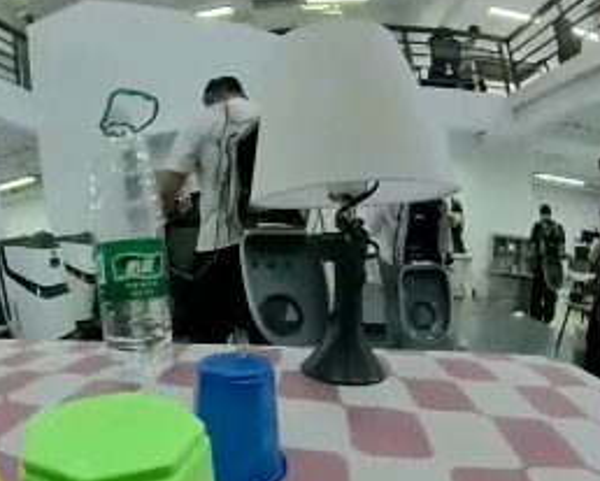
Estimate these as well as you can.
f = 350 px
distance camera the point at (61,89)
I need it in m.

2.962 metres

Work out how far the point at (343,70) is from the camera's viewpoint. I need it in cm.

33.6 centimetres

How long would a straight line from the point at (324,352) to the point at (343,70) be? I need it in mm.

270 millimetres

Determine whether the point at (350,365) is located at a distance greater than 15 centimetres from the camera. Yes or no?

yes

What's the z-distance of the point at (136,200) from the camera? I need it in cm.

35.9 centimetres

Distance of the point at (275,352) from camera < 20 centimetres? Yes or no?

no

